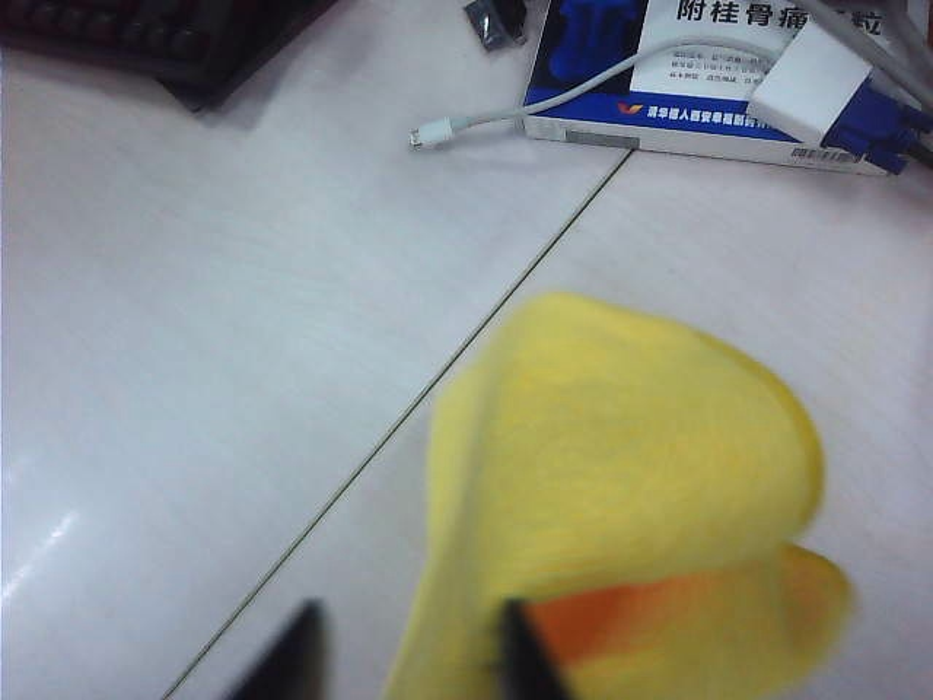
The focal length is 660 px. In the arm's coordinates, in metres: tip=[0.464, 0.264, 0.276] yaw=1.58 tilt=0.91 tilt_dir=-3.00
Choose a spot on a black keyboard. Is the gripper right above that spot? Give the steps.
Black keyboard: at (201, 47)
Where the gripper would land: (542, 596)
Error right in the picture ≈ -0.193 m
Error up in the picture ≈ 0.300 m
Picture right, in the arm's axes = (cos(yaw), sin(yaw)) = (cos(1.58), sin(1.58)) = (-0.009, 1.000)
Picture up, in the arm's axes = (-sin(yaw), cos(yaw)) = (-1.000, -0.009)
Move = error right · picture right + error up · picture up = -0.193 · (-0.009, 1.000) + 0.300 · (-1.000, -0.009) = (-0.298, -0.196) m
Goal = tip + move = (0.464, 0.264) + (-0.298, -0.196) = (0.166, 0.068) m
Length of the move = √((-0.298)² + (-0.196)²) = 0.357 m
Lined up (within 0.02 m)? 0.357 ≥ 0.02, so no
